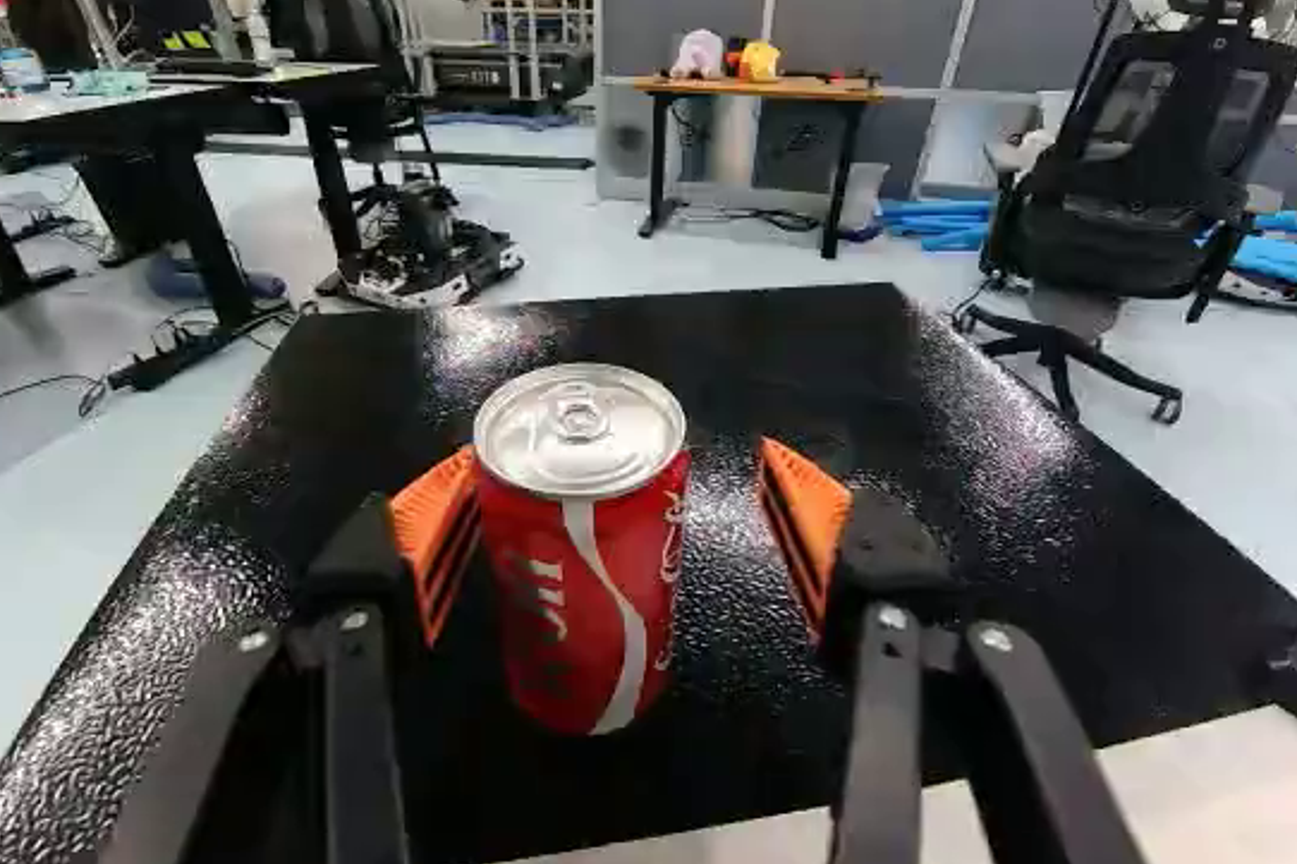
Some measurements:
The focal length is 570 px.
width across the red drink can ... 0.050 metres
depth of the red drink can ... 0.137 metres
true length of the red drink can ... 0.114 metres
